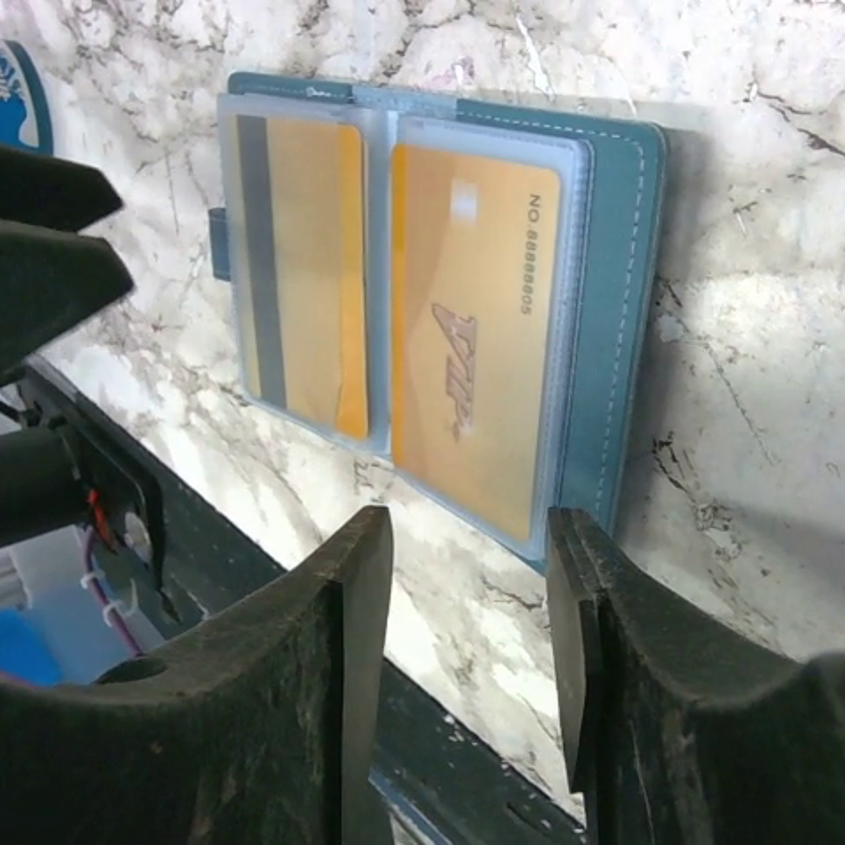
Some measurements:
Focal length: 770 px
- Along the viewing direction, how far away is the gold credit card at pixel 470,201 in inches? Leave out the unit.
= 6.5
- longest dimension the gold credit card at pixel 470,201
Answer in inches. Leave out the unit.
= 3.3
